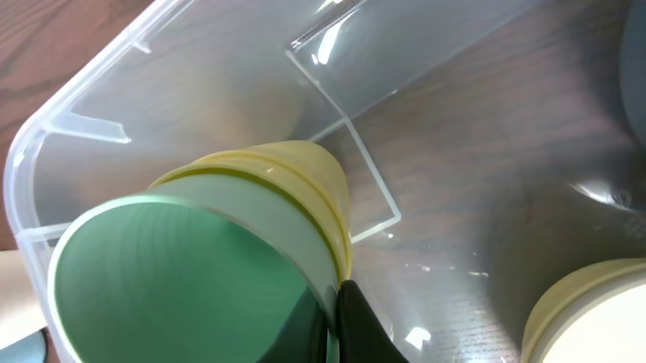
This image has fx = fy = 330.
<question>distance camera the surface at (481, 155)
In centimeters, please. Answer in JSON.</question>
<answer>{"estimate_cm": 18.0}</answer>
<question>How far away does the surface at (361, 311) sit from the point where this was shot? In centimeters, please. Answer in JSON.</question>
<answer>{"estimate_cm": 7.1}</answer>
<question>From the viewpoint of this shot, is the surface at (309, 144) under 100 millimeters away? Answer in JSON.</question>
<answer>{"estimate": false}</answer>
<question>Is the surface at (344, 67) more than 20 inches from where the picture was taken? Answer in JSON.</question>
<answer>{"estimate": false}</answer>
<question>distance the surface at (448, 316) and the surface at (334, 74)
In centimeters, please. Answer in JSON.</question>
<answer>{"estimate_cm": 16.1}</answer>
